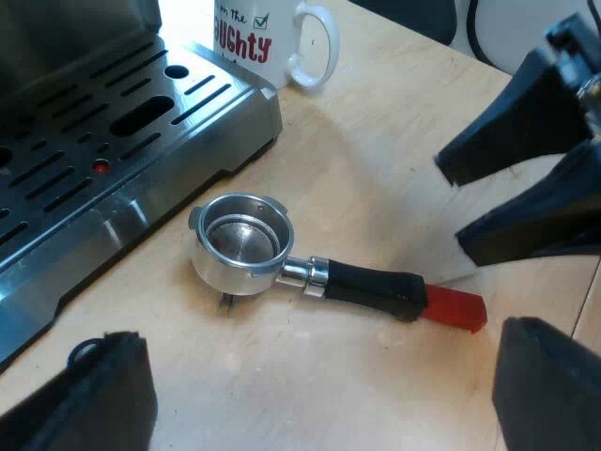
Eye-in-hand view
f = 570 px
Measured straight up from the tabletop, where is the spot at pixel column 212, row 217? 2.3 in
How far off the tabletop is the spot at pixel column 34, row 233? 2.2 in
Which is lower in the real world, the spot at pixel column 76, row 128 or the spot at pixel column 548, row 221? The spot at pixel column 76, row 128
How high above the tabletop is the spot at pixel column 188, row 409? 0.0 in
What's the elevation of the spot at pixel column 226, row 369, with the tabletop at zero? 0.0 in
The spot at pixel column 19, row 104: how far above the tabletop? 2.2 in
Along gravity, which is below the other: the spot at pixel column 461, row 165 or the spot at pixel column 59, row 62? The spot at pixel column 59, row 62
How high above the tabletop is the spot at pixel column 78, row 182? 2.2 in
